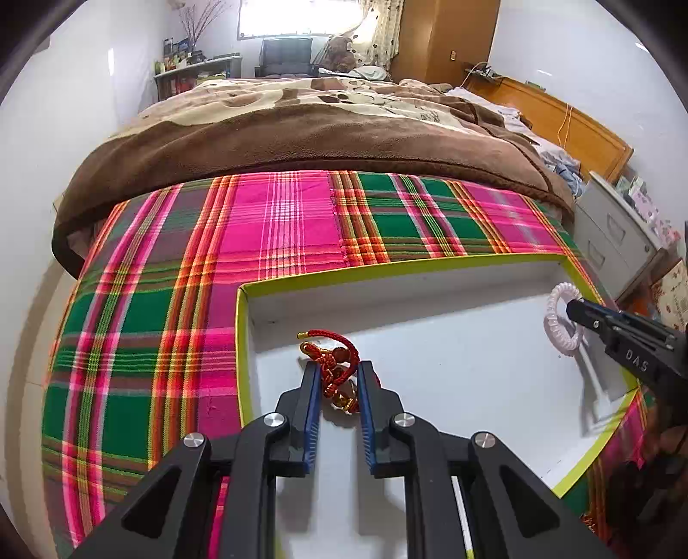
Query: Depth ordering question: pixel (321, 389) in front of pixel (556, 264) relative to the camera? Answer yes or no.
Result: Yes
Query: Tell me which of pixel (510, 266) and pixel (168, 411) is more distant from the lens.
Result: pixel (510, 266)
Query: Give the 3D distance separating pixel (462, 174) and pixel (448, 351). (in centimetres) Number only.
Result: 58.7
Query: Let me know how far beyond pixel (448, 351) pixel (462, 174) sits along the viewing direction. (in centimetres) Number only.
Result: 40.8
